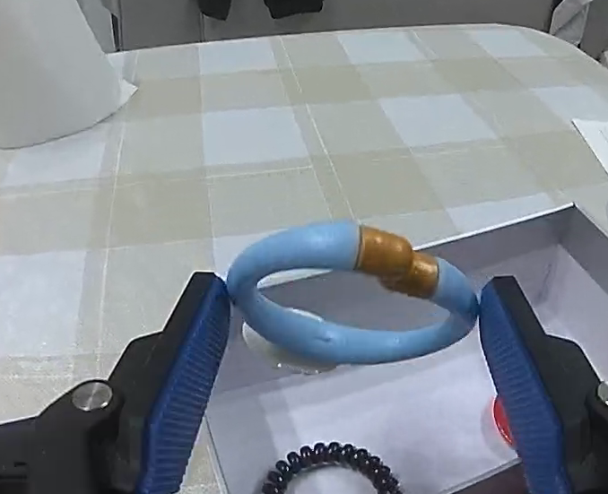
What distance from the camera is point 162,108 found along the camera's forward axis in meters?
0.425

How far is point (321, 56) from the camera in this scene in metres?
0.506

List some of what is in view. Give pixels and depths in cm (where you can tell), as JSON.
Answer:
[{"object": "blue bangle", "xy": [351, 300]}, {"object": "checked desk", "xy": [261, 117], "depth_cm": 41.8}, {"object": "black coil hair tie", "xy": [331, 493]}]

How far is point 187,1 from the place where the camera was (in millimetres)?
1052

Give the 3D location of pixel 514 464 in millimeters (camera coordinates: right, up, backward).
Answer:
(59, -66, -145)

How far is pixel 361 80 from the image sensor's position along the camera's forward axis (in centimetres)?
46.6

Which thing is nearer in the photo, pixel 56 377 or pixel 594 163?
pixel 56 377

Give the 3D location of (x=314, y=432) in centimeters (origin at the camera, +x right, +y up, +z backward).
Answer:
(0.3, -7.8, -22.3)

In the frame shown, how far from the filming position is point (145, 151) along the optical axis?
379 mm

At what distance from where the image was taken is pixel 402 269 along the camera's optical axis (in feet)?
0.361

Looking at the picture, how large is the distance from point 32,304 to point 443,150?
288mm

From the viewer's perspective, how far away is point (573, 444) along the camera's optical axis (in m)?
0.067

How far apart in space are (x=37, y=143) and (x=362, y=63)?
11.81 inches

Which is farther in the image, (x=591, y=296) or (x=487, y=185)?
(x=487, y=185)

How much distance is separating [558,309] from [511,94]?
261 mm

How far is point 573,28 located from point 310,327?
57.75 inches

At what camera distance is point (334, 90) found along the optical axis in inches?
17.79

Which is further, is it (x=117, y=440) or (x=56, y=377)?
(x=56, y=377)
